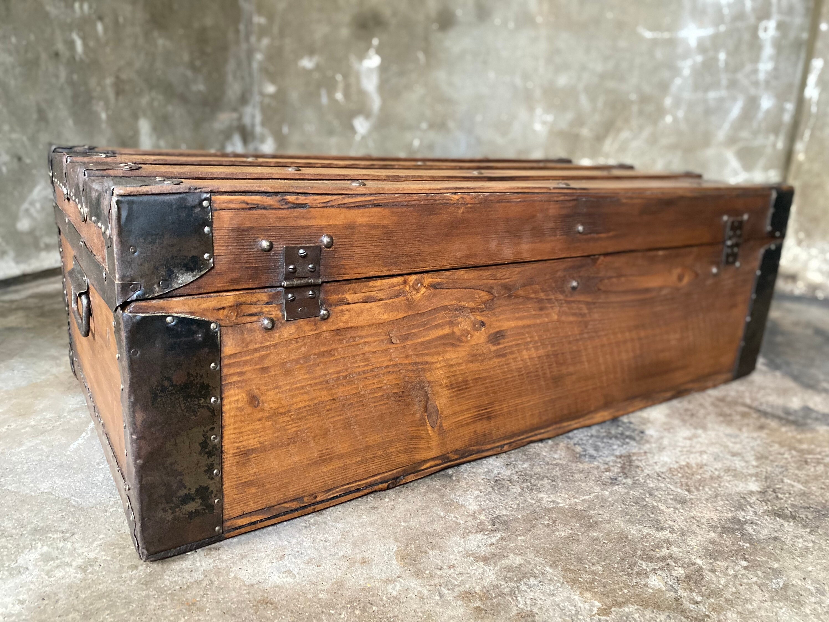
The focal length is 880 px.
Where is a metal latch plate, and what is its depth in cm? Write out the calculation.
Pixel: (302, 282)
Edge pixels: (301, 318), (302, 246)
Size in pixels = sqrt((302 - 301)^2 + (318 - 246)^2) = 72 px
Actual size ≈ 7.4 cm
Depth = focal length * actual size / size in pixels = 880 * 7.4 / 72 = 90.4 cm
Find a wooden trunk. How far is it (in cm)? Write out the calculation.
Pixel: (383, 317)
Edge pixels: (69, 352), (776, 272)
Size in pixels = sqrt((776 - 69)^2 + (352 - 272)^2) = 712 px
Actual size ≈ 79.4 cm
Depth = focal length * actual size / size in pixels = 880 * 79.4 / 712 = 98.1 cm
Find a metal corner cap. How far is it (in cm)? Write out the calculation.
Pixel: (172, 429)
Edge pixels: (167, 316), (177, 548)
Size in pixels = sqrt((177 - 167)^2 + (548 - 316)^2) = 232 px
Actual size ≈ 22.8 cm
Depth = focal length * actual size / size in pixels = 880 * 22.8 / 232 = 86.5 cm
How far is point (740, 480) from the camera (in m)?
1.11
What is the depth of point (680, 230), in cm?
123.1
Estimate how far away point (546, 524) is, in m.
0.99
